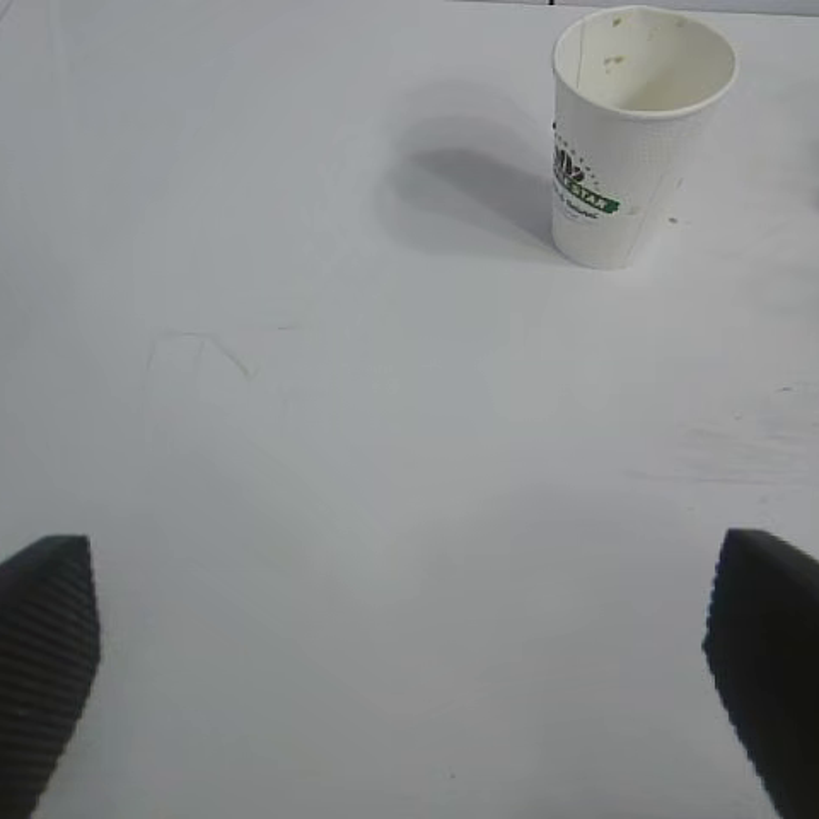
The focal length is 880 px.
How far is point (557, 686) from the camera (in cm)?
34.7
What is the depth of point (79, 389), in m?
0.439
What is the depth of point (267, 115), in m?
0.568
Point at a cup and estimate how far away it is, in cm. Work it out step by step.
Location: (642, 72)
Edge pixels: (556, 100), (685, 165)
Span in the image = √((685 − 556)² + (165 − 100)²) = 144 px
Physical span ≈ 6.8 cm
Distance = focal length × physical span / span in the image = 880 × 6.8 / 144 = 41.6 cm
